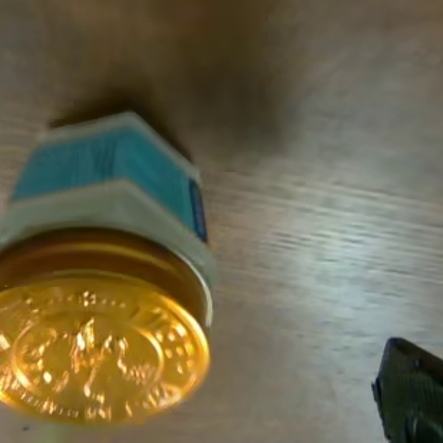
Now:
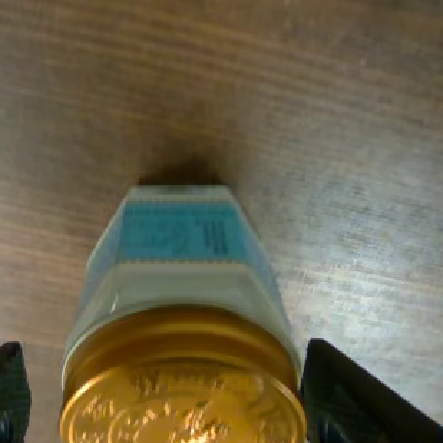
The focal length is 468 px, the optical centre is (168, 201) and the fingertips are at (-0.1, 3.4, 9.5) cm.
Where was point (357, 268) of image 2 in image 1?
[339, 181]
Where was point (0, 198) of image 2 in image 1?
out of view
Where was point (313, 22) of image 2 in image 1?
out of view
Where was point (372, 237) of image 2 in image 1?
[353, 147]
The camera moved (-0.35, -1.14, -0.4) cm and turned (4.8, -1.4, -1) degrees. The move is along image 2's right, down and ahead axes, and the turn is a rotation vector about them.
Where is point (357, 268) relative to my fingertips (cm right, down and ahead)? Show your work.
In image 1: (339, 181)
Lens distortion: small
Without the rotation = (339, 181) rotated by (-4.8, 1.4, 1) degrees = (352, 223)
Shift in y = 223 - 268 = -45 px
Pixels from centre = 223 - 201 = 22 px
Depth = (focal length × move down - pixels from centre × move ahead) / shift = (468 × (-1.14) - 22 × (-0.4)) / (-45) = (-533.52 - (-8.8)) / (-45) = -524.72 / (-45) = 11.7 cm
Right of the camera = (x - centre x) × depth / focal length = (357 - 168) × 11.7 / 468 = 4.7 cm
Down from the camera = (y - centre y) × depth / focal length = (268 - 201) × 11.7 / 468 = 1.7 cm
From the fingertips = (right, down, depth) - fingertips = (4.7, 1.7, 11.7) - (-0.1, 3.4, 9.5) = (4.8, -1.7, 2.2) cm
Would closing now pinch that exact spot? no
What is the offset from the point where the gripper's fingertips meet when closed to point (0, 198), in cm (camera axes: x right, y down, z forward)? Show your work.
In image 1: out of view, so can't triangulate
Estimated depth ≈ 11.0 cm
Right of the camera = (x - centre x) × depth / focal length = (0 - 168) × 11.0 / 468 = -3.9 cm
Down from the camera = (y - centre y) × depth / focal length = (198 - 201) × 11.0 / 468 = -0.1 cm
From the fingertips = (right, down, depth) - fingertips = (-3.9, -0.1, 11.0) - (-0.1, 3.4, 9.5) = (-3.8, -3.5, 1.5) cm
Would closing now pinch that exact spot? no
